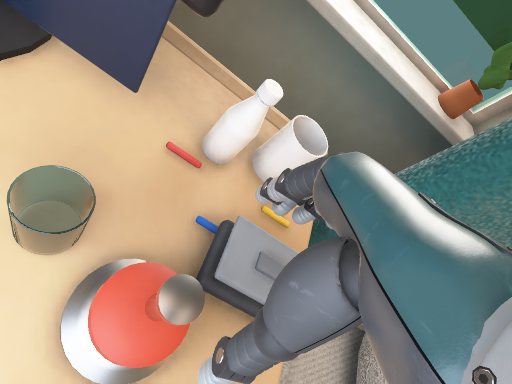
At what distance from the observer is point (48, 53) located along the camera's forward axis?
409 mm

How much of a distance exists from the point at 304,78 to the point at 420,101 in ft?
1.334

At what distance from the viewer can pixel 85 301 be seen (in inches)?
11.84

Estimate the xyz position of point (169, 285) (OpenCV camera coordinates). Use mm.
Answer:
(-60, 65, 212)

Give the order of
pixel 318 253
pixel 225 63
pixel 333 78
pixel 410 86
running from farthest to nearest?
1. pixel 225 63
2. pixel 333 78
3. pixel 410 86
4. pixel 318 253

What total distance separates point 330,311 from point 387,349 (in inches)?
0.88

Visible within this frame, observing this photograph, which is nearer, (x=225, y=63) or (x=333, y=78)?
(x=333, y=78)

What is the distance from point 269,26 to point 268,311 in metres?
1.109

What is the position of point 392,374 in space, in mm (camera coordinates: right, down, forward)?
(33, 45, 75)

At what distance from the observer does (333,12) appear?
85.6 centimetres

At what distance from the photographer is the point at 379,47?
93.0 centimetres

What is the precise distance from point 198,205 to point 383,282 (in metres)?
0.386

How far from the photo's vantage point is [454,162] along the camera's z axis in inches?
20.40

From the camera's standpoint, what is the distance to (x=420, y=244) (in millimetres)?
77

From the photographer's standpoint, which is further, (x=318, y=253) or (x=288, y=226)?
(x=288, y=226)

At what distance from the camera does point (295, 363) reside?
69.8 cm

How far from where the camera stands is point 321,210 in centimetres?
12.5

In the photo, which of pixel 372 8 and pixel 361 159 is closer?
pixel 361 159

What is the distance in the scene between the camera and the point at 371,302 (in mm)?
79

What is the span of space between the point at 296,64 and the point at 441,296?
1160 millimetres

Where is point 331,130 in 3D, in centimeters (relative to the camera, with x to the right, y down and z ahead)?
(31.8, -25.9, 129.0)

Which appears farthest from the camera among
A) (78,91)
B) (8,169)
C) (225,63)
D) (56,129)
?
(225,63)

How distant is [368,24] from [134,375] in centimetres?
107.0
